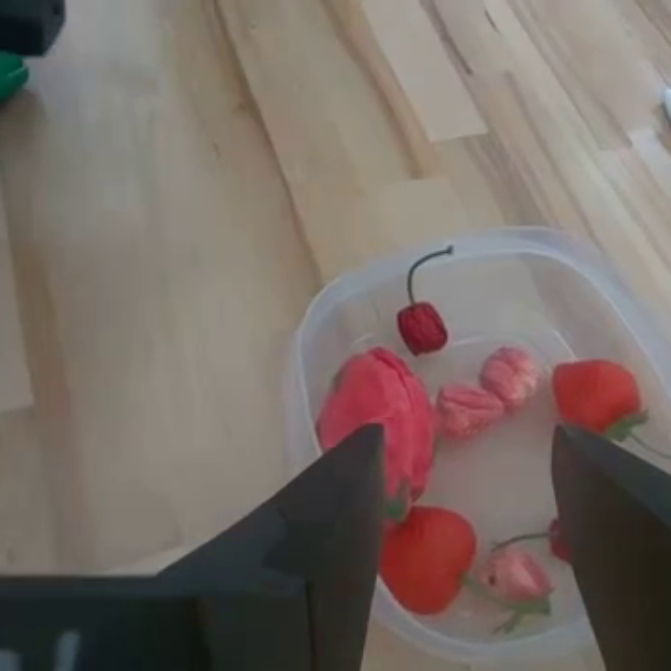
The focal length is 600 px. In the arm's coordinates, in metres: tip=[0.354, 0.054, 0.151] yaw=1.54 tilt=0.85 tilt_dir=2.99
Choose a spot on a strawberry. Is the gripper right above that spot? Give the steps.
Strawberry: pixel (427, 556)
Spot straight below the gripper: (401, 551)
Error right in the picture ≈ 0.010 m
Error up in the picture ≈ -0.002 m
Picture right, in the arm's axes = (cos(yaw), sin(yaw)) = (cos(1.54), sin(1.54)) = (0.031, 1.000)
Picture up, in the arm's axes = (-sin(yaw), cos(yaw)) = (-1.000, 0.031)
Move = error right × picture right + error up × picture up = 0.010 × (0.031, 1.000) + (-0.002) × (-1.000, 0.031) = (0.002, 0.010) m
New position = tip + move = (0.354, 0.054) + (0.002, 0.010) = (0.356, 0.064) m
Distance to move = √(0.002² + 0.010²) = 0.010 m
Lined up (within 0.02 m)? 0.010 < 0.02, so yes
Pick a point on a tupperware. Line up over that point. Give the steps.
Tupperware: pixel (526, 289)
Spot straight below the gripper: (401, 551)
Error right in the picture ≈ 0.071 m
Error up in the picture ≈ 0.143 m
Picture right, in the arm's axes = (cos(yaw), sin(yaw)) = (cos(1.54), sin(1.54)) = (0.031, 1.000)
Picture up, in the arm's axes = (-sin(yaw), cos(yaw)) = (-1.000, 0.031)
Move = error right × picture right + error up × picture up = 0.071 × (0.031, 1.000) + 0.143 × (-1.000, 0.031) = (-0.141, 0.075) m
New position = tip + move = (0.354, 0.054) + (-0.141, 0.075) = (0.213, 0.129) m
Distance to move = √((-0.141)² + 0.075²) = 0.160 m
Already lined up (within 0.02 m)? 0.160 ≥ 0.02, so no
